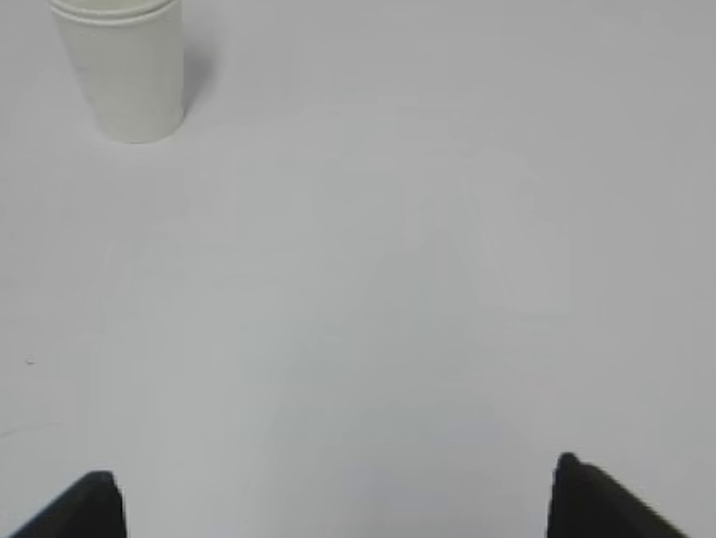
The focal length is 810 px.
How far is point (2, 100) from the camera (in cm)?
48.8
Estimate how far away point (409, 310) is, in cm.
41.5
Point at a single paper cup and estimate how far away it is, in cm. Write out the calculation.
Location: (124, 57)
Opposite edges: (71, 62), (184, 62)
Size in the image = 184 - 71 = 113 px
Actual size ≈ 6.2 cm
Depth = focal length · actual size / size in the image = 810 · 6.2 / 113 = 44.4 cm
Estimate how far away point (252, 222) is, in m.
0.444
